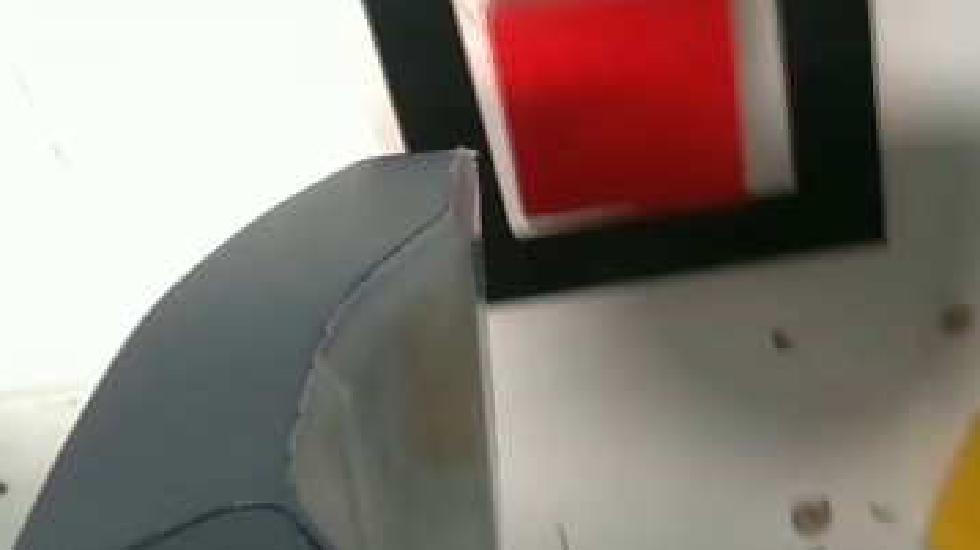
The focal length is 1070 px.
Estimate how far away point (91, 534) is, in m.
0.07
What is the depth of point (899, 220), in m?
0.23
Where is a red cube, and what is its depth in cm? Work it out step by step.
Position in the image: (614, 42)
Opposite edges: (500, 95), (736, 62)
Apparent size = √((736 - 500)² + (95 - 62)²) = 238 px
True size ≈ 3.9 cm
Depth = focal length × true size / apparent size = 1070 × 3.9 / 238 = 17.5 cm
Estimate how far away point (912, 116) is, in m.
0.22
